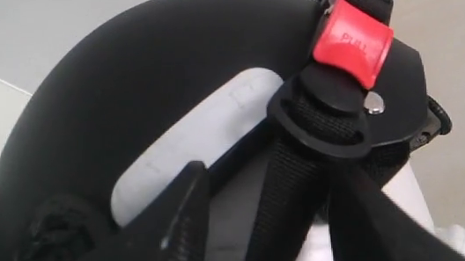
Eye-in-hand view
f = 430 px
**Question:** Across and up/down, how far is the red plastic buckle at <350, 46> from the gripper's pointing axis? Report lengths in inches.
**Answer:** right 1.0 inches, then up 1.3 inches

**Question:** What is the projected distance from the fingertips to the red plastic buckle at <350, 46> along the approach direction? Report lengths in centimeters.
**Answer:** 3.2 centimeters

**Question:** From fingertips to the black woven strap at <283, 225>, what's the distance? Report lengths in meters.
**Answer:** 0.011 meters

